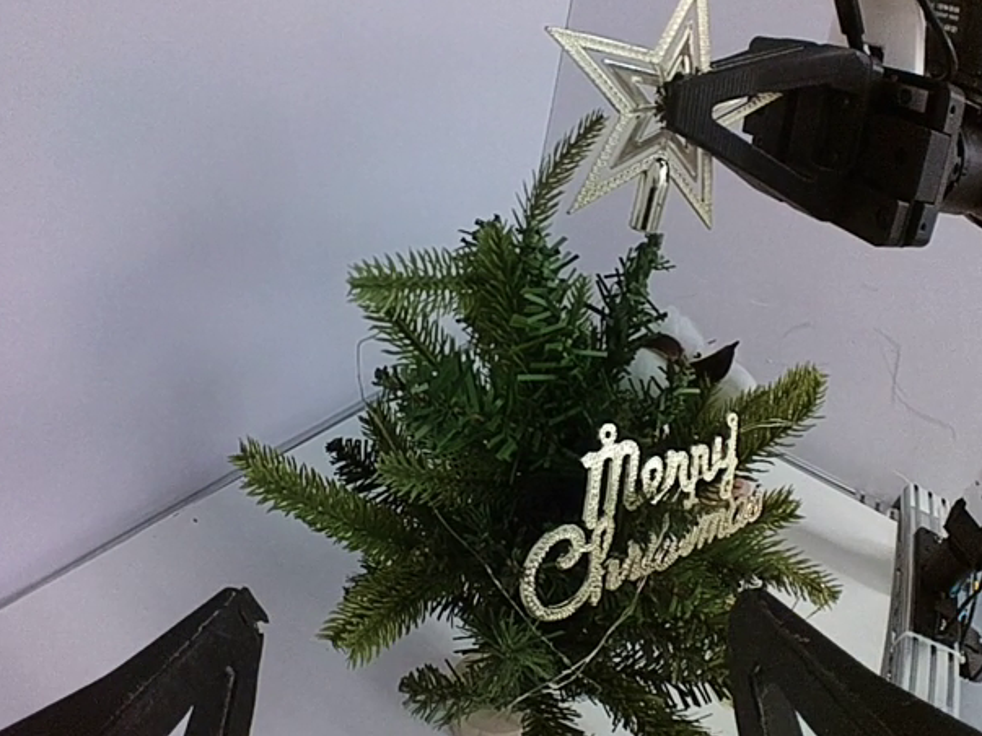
- in-plane offset from the gripper's centerline to the gold star @ [635, 100] (centimeters; positive means right and down): 4.4, -8.8
- gripper advance to level with the gold star @ [635, 100] (centimeters): 11.7
